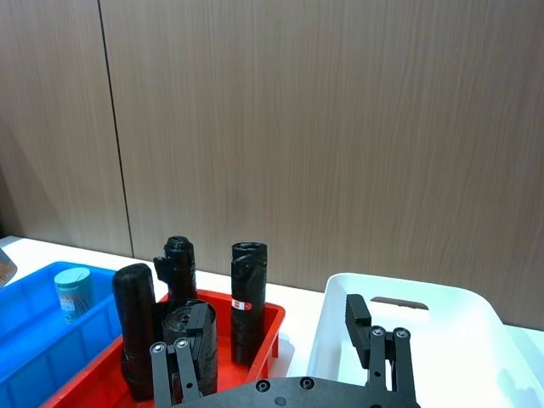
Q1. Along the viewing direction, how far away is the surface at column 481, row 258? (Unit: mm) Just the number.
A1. 524

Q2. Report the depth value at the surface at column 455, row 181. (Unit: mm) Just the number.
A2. 503

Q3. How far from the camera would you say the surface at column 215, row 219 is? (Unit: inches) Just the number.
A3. 25.8

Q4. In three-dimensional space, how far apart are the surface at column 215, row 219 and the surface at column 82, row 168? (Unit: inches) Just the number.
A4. 12.7

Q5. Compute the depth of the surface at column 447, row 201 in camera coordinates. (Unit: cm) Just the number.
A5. 51.5

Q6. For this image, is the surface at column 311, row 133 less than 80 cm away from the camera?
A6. yes

